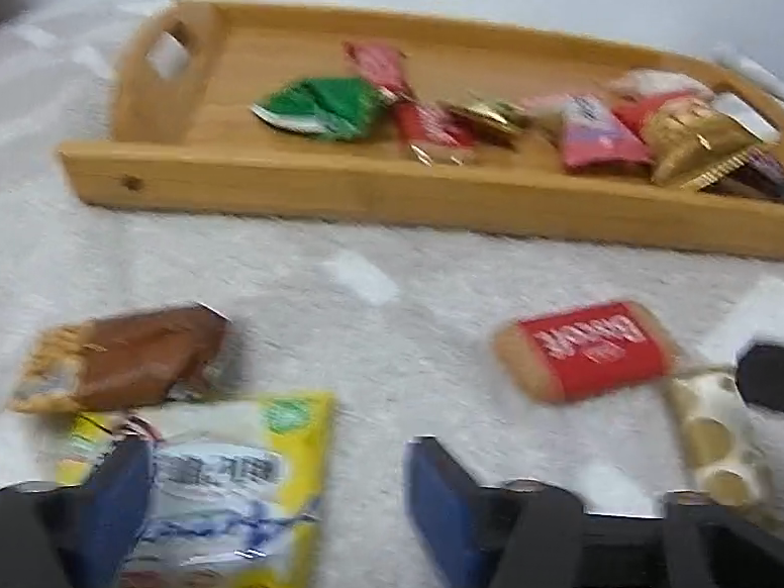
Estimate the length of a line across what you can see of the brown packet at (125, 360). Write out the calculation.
True size ~ 6.3 cm
Edge pixels: (18, 376), (231, 346)
Size in the image = sqrt((231 - 18)**2 + (376 - 346)**2) = 215 px
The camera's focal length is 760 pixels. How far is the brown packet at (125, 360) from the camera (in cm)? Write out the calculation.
Distance from the camera = focal length * true size / size in the image = 760 * 6.3 / 215 = 22.3 cm
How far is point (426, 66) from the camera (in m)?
0.451
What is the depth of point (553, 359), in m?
0.230
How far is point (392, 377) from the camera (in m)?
0.235
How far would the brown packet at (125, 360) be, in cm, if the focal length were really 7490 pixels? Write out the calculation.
Distance from the camera = focal length * true size / size in the image = 7490 * 6.3 / 215 = 219.5 cm
